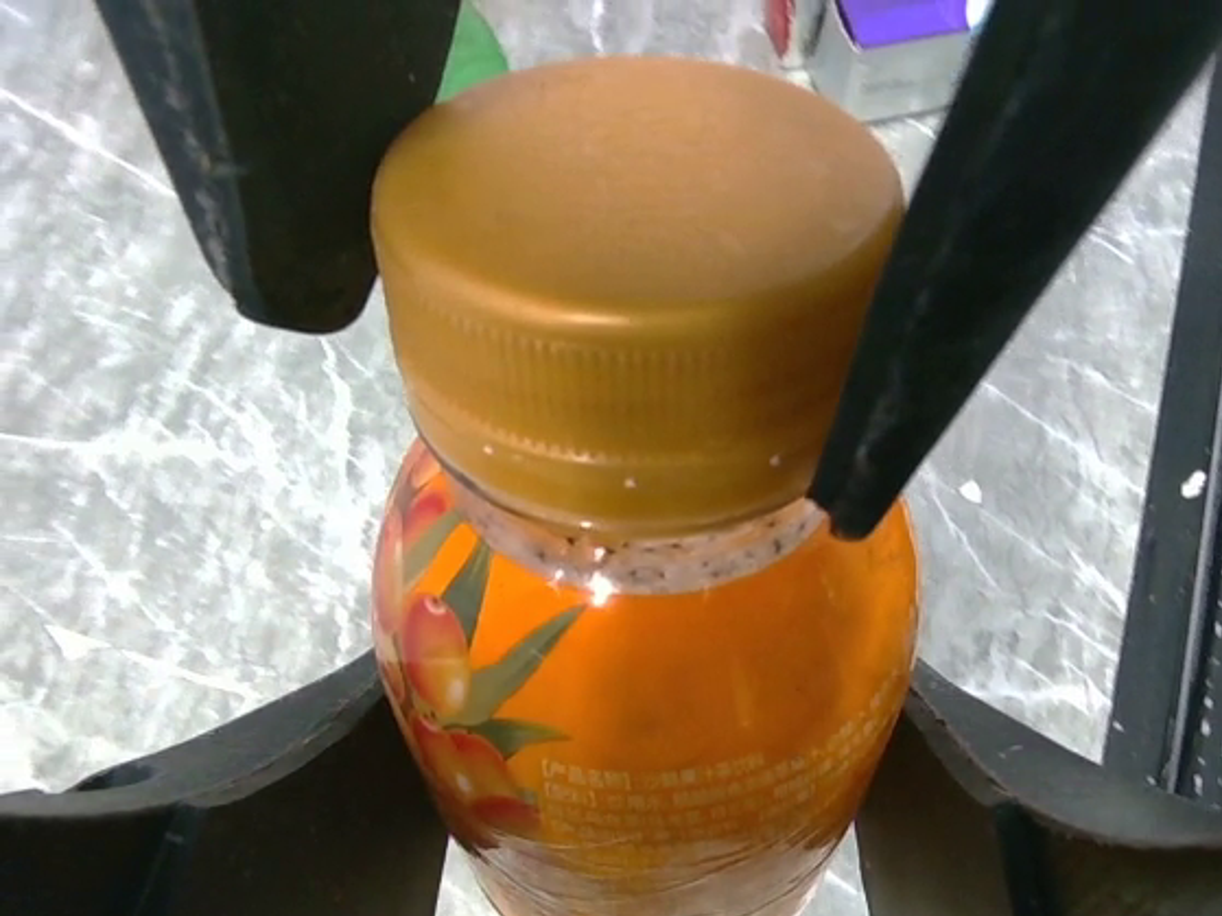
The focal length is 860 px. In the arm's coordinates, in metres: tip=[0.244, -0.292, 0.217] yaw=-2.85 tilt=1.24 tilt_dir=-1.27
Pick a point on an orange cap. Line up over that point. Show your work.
Orange cap: pixel (635, 250)
Spot straight below the gripper: (662, 631)
Error right in the picture ≈ 0.005 m, ignoring height (the point only appears left of the landing spot because of the viewpoint)
Error up in the picture ≈ 0.000 m
Picture right, in the arm's axes = (cos(yaw), sin(yaw)) = (cos(-2.85), sin(-2.85)) = (-0.958, -0.287)
Picture up, in the arm's axes = (-sin(yaw), cos(yaw)) = (0.287, -0.958)
Move = error right · picture right + error up · picture up = 0.005 · (-0.958, -0.287) + 0.000 · (0.287, -0.958) = (-0.005, -0.001) m
Goal = tip + move = (0.244, -0.292) + (-0.005, -0.001) = (0.239, -0.293) m
Distance to move = √((-0.005)² + (-0.001)²) = 0.005 m
Already lined up (within 0.02 m)? 0.005 < 0.02, so yes
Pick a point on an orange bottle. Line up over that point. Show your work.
Orange bottle: pixel (643, 667)
Spot straight below the gripper: (662, 631)
Error right in the picture ≈ 0.004 m
Error up in the picture ≈ -0.021 m
Picture right, in the arm's axes = (cos(yaw), sin(yaw)) = (cos(-2.85), sin(-2.85)) = (-0.958, -0.287)
Picture up, in the arm's axes = (-sin(yaw), cos(yaw)) = (0.287, -0.958)
Move = error right · picture right + error up · picture up = 0.004 · (-0.958, -0.287) + (-0.021) · (0.287, -0.958) = (-0.010, 0.019) m
Goal = tip + move = (0.244, -0.292) + (-0.010, 0.019) = (0.234, -0.273) m
Distance to move = √((-0.010)² + 0.019²) = 0.021 m
Already lined up (within 0.02 m)? 0.021 ≥ 0.02, so no
